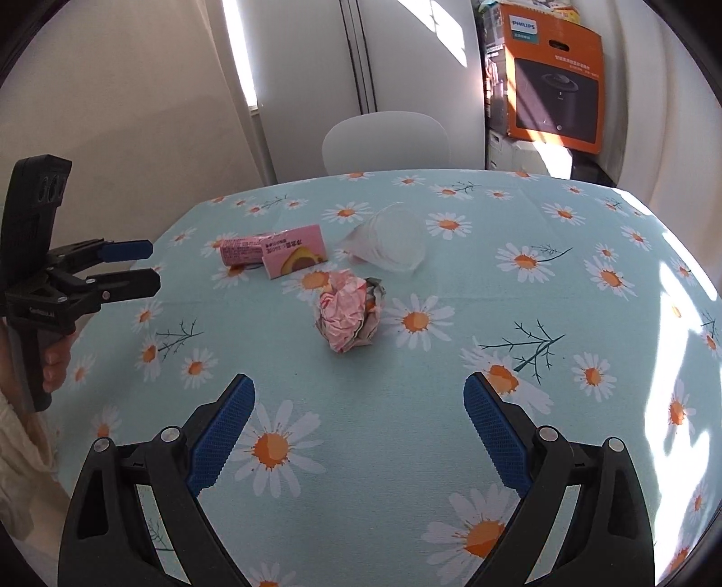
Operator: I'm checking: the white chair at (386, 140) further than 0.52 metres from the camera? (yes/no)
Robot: Yes
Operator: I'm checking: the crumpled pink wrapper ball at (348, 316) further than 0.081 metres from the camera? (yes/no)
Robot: Yes
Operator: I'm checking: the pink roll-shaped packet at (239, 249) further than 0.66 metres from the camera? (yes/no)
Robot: No
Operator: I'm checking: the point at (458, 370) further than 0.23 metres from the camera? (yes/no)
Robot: No
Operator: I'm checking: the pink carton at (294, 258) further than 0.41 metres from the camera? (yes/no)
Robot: No
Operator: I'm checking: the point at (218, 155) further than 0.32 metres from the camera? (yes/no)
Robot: Yes
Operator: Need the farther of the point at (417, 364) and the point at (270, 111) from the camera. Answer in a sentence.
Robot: I think the point at (270, 111).
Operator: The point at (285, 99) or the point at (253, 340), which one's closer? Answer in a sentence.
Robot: The nearer one is the point at (253, 340).
